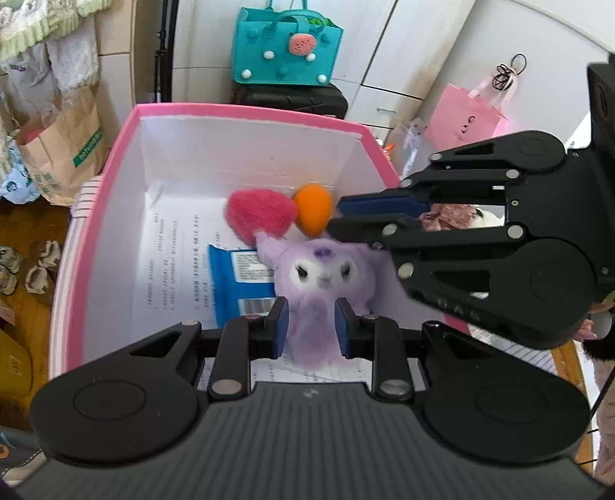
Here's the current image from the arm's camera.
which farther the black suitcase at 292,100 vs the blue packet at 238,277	black suitcase
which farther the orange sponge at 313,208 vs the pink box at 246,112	orange sponge
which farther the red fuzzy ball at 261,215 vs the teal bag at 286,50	teal bag
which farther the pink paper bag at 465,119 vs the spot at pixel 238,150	pink paper bag at 465,119
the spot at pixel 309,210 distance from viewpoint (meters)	0.278
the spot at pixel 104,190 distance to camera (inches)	5.3
